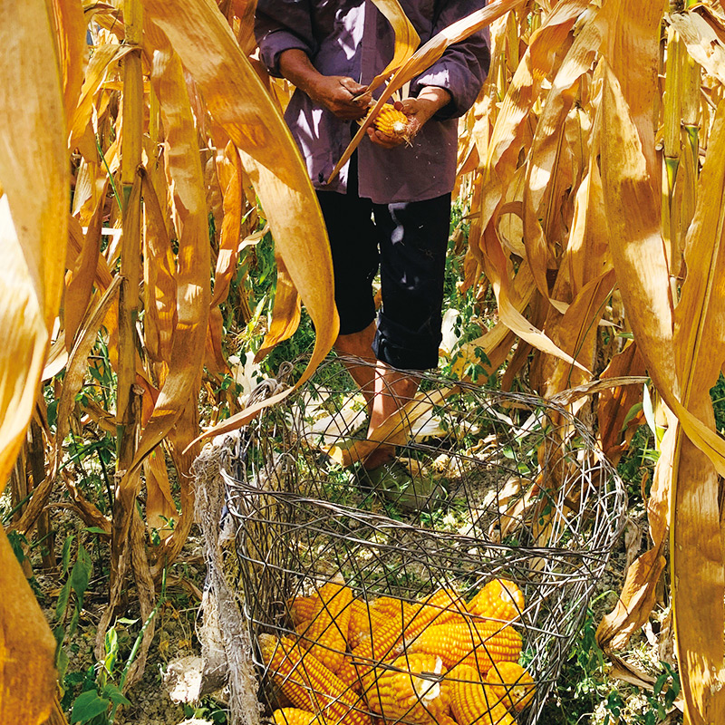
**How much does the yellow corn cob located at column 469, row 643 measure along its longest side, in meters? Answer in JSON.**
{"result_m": 0.19}

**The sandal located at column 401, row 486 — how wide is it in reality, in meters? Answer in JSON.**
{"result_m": 0.09}

